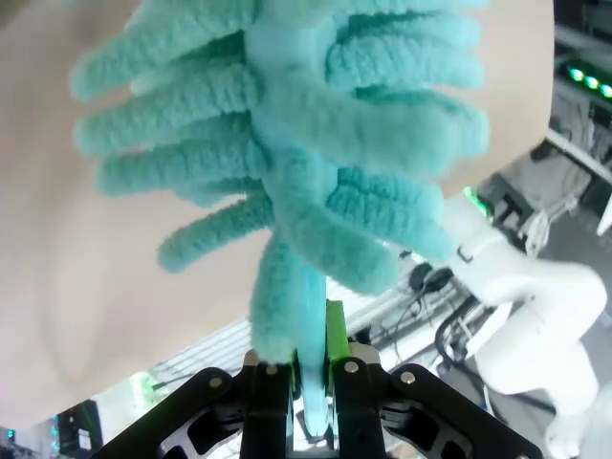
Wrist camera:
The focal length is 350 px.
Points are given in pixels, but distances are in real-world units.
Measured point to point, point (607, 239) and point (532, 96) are 306 cm apart.
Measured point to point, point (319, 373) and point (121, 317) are 36 cm apart.
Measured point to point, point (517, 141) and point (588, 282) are 24 cm apart.
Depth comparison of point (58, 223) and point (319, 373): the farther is point (58, 223).
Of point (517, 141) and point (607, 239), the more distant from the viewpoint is point (607, 239).
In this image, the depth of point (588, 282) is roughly 40 cm.
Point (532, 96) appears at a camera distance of 39 cm.
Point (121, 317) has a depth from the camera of 38 cm.
